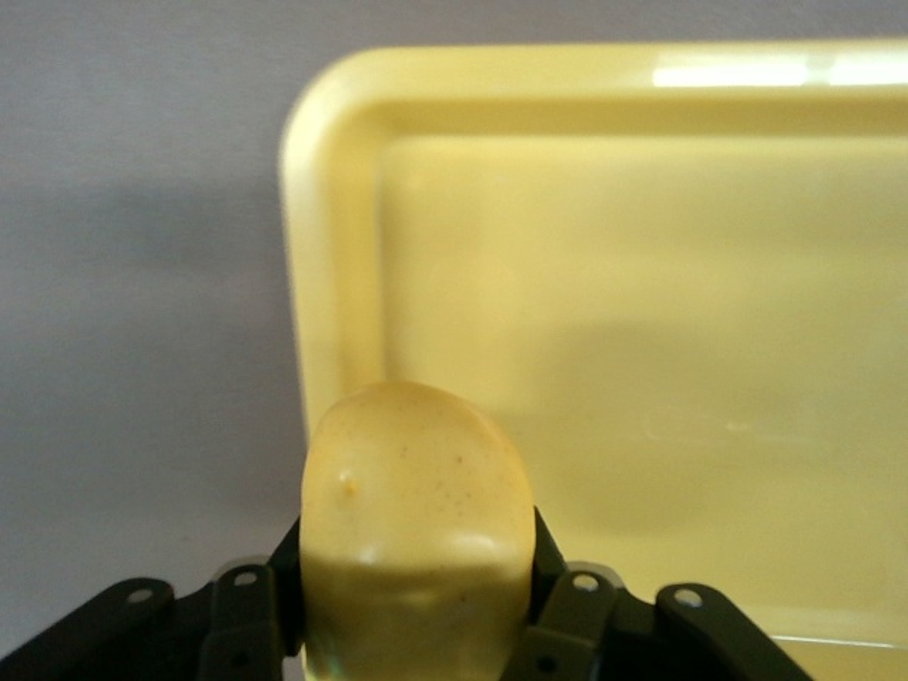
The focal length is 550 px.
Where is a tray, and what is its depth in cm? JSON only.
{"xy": [632, 247], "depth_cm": 21.6}
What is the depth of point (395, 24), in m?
0.189
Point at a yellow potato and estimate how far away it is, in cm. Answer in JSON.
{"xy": [417, 538], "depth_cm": 10.6}
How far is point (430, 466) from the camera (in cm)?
11.3
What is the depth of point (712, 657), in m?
0.091
